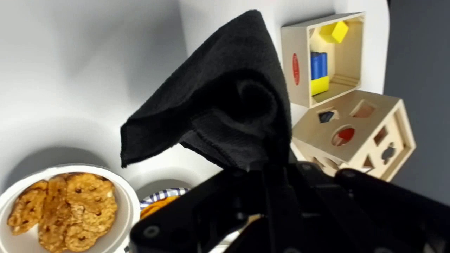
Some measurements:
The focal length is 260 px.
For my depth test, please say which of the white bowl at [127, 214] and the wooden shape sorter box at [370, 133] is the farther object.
The farther one is the wooden shape sorter box.

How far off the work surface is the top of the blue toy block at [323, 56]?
It reaches 35 mm.

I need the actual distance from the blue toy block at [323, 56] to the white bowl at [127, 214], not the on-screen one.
Estimated: 397 mm.

